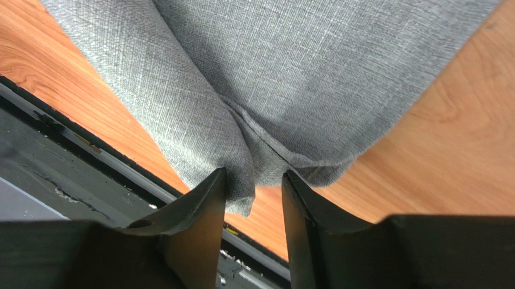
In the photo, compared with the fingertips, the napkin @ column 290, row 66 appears higher.
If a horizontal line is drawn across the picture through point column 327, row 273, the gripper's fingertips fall above it.
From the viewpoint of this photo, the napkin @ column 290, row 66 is 12.4 cm away.
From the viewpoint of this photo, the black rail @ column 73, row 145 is 23.4 cm away.
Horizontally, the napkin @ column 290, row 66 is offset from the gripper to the right.
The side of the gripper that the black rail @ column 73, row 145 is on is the left.
